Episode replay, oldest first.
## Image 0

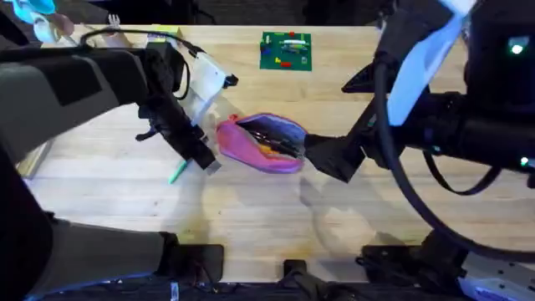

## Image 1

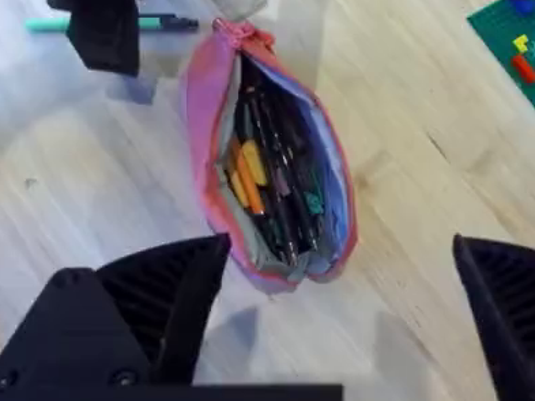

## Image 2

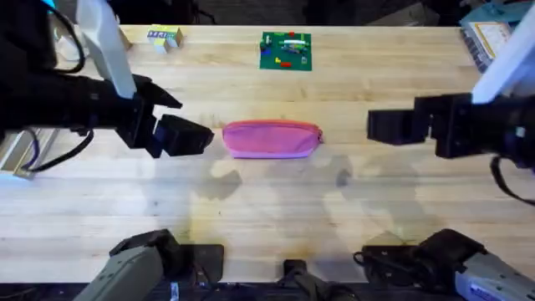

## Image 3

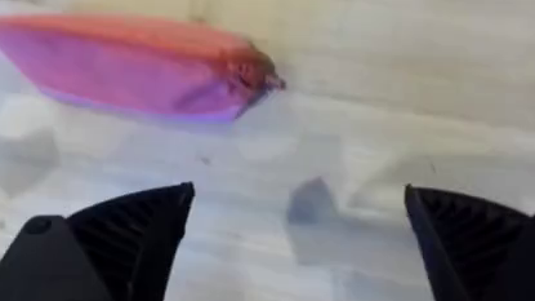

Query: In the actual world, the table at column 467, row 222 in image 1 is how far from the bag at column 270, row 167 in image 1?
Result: Around 190 mm.
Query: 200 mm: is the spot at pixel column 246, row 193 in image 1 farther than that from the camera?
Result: Yes
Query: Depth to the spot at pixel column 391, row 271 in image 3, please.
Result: I'd say 397 mm.
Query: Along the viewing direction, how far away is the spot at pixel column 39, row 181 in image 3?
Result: Depth: 472 mm.
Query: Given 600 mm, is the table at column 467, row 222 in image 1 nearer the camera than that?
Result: Yes
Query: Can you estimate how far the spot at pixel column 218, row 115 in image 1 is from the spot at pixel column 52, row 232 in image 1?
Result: Around 174 mm.
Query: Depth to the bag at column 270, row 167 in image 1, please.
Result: Around 410 mm.
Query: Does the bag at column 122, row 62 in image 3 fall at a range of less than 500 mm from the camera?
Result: Yes
